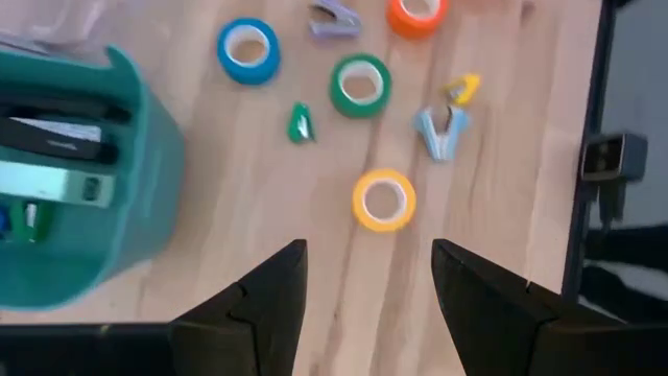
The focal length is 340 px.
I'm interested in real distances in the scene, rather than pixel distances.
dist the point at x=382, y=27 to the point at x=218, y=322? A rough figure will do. Around 38 centimetres.
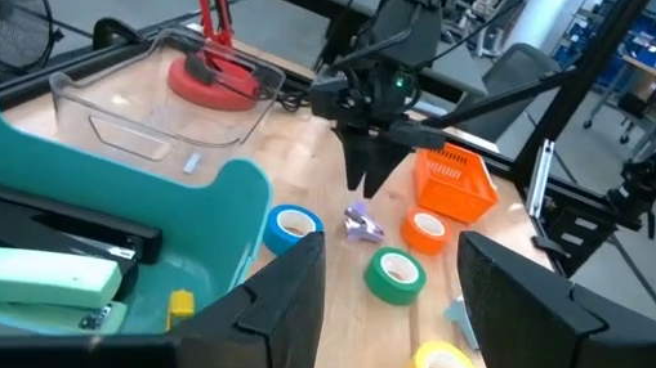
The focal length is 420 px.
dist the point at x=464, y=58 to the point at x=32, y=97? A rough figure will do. Around 114 centimetres.
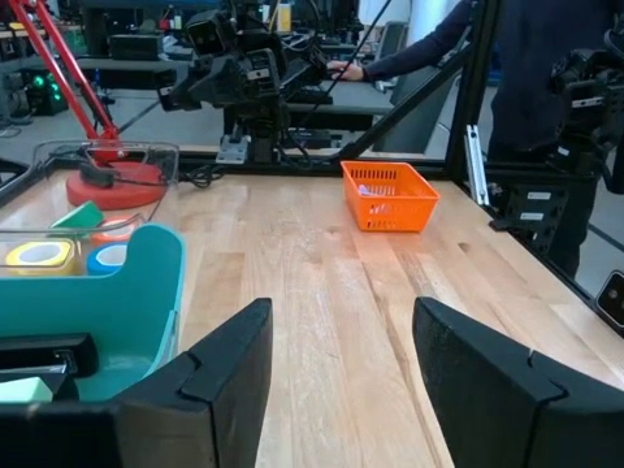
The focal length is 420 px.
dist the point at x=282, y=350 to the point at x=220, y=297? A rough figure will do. Around 10 centimetres.
